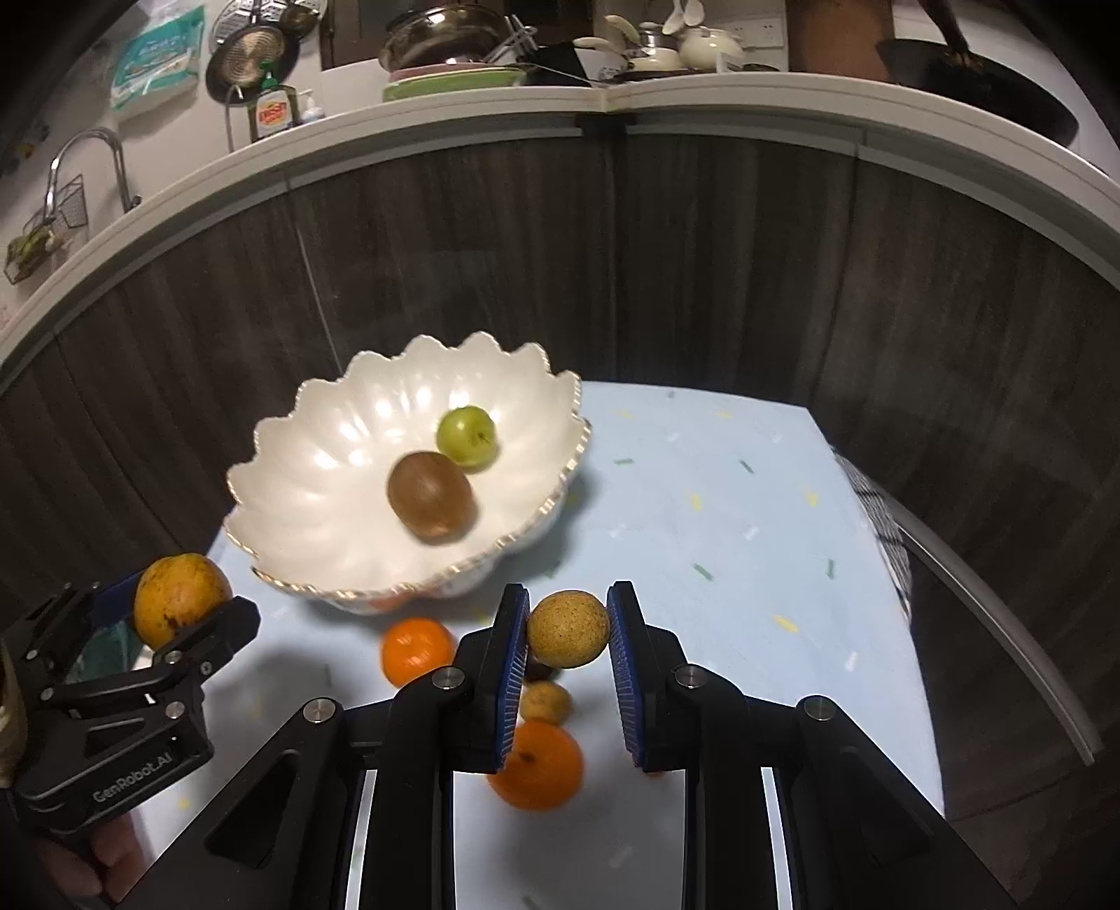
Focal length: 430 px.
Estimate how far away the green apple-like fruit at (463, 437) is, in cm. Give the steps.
Real span ≈ 4.7 cm
Opposite edges: (436, 437), (496, 437)
Apparent span = 496 - 436 = 60 px
Distance from the camera = focal length × real span / apparent span = 430 × 4.7 / 60 = 33.7 cm
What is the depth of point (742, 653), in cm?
22.3
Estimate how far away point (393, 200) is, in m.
0.415
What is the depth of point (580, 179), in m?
0.509
